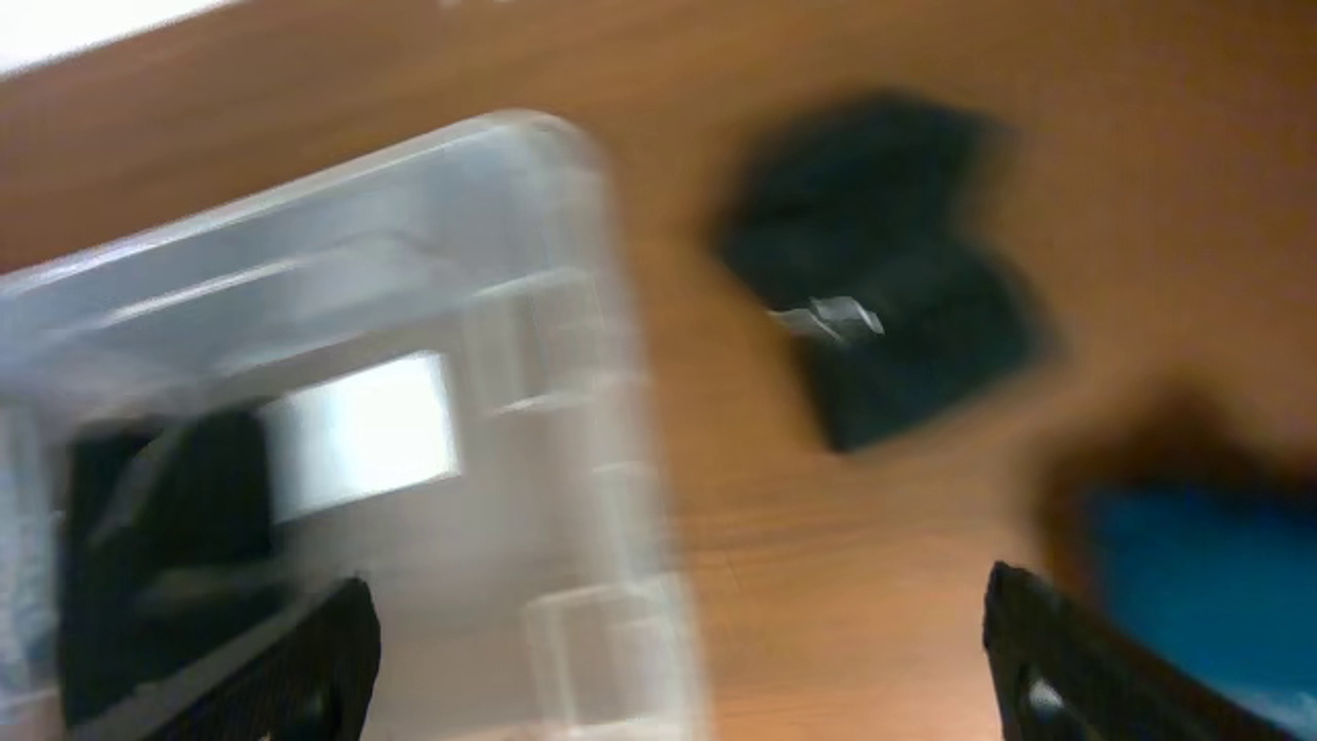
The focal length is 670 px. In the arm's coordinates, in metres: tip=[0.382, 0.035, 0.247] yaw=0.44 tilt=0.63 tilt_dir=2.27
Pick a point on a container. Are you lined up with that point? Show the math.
Container: at (392, 297)
Where the gripper would land if lowered vertically: (745, 525)
Gap right in the picture: about -0.184 m
Gap up in the picture: about 0.117 m
Picture right, in the arm's axes = (cos(yaw), sin(yaw)) = (cos(0.44), sin(0.44)) = (0.905, 0.426)
Picture up, in the arm's axes = (-sin(yaw), cos(yaw)) = (-0.426, 0.905)
Move = gap right * picture right + gap up * picture up = -0.184 * (0.905, 0.426) + 0.117 * (-0.426, 0.905) = (-0.216, 0.028) m
New position = tip + move = (0.382, 0.035) + (-0.216, 0.028) = (0.166, 0.063) m
Distance to move = sqrt((-0.216)^2 + 0.028^2) = 0.218 m
Lined up (within 0.02 m)? 0.218 >= 0.02, so no
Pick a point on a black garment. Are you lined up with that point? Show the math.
Black garment: at (838, 235)
Where the gripper would land if lowered vertically: (745, 525)
Gap right in the picture: about 0.051 m
Gap up in the picture: about 0.148 m
Picture right, in the arm's axes = (cos(yaw), sin(yaw)) = (cos(0.44), sin(0.44)) = (0.905, 0.426)
Picture up, in the arm's axes = (-sin(yaw), cos(yaw)) = (-0.426, 0.905)
Move = gap right * picture right + gap up * picture up = 0.051 * (0.905, 0.426) + 0.148 * (-0.426, 0.905) = (-0.017, 0.156) m
New position = tip + move = (0.382, 0.035) + (-0.017, 0.156) = (0.365, 0.191) m
Distance to move = sqrt((-0.017)^2 + 0.156^2) = 0.157 m
Lined up (within 0.02 m)? 0.157 >= 0.02, so no
